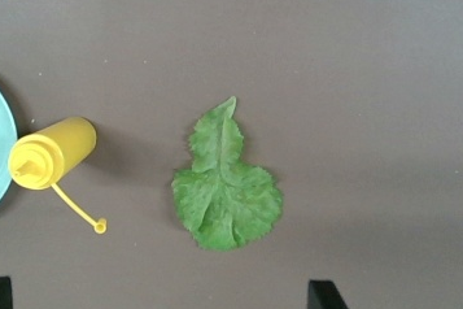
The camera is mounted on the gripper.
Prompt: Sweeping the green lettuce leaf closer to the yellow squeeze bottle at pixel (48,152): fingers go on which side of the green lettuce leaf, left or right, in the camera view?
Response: Right.

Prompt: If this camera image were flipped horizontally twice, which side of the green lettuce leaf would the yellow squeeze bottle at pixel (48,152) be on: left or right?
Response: Left.

